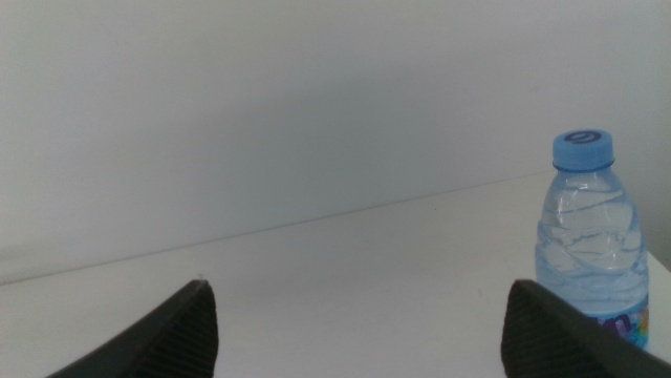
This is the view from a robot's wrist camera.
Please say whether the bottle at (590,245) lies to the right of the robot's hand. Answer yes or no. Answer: Yes.
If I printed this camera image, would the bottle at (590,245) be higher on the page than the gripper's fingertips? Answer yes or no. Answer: Yes.
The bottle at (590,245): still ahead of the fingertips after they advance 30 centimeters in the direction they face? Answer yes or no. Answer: No.
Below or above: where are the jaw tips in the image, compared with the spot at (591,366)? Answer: Above.
